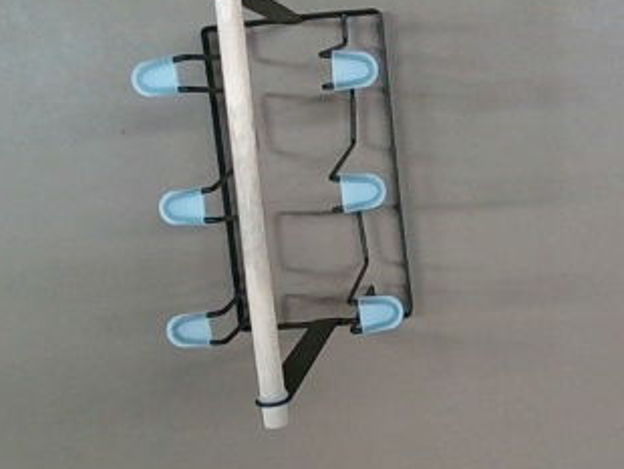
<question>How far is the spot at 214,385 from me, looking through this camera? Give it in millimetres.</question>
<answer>roughly 626 millimetres</answer>
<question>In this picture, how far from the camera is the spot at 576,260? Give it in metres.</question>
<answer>roughly 0.558 metres</answer>
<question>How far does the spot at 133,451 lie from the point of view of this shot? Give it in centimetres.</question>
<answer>roughly 64.7 centimetres</answer>
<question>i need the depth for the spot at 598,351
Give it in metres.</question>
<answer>roughly 0.566 metres</answer>
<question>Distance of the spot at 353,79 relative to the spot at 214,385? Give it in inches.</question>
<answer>roughly 10.6 inches</answer>
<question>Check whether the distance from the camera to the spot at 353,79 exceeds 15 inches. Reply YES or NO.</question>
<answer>YES</answer>
